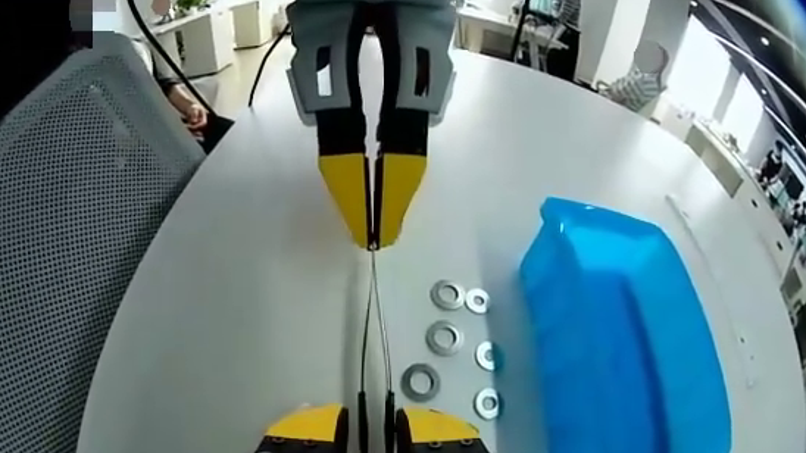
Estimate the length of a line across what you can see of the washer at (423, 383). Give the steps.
Real span ≈ 1.8 cm
Opposite edges: (400, 383), (439, 383)
Span in the image = 439 - 400 = 39 px
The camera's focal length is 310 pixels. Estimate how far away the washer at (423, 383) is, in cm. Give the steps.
Depth = focal length × real span / span in the image = 310 × 1.8 / 39 = 14.3 cm
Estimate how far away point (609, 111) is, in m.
0.48
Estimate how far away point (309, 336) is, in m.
0.15
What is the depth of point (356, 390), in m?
0.14
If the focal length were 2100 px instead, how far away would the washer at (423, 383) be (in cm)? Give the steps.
Depth = focal length × real span / span in the image = 2100 × 1.8 / 39 = 96.9 cm
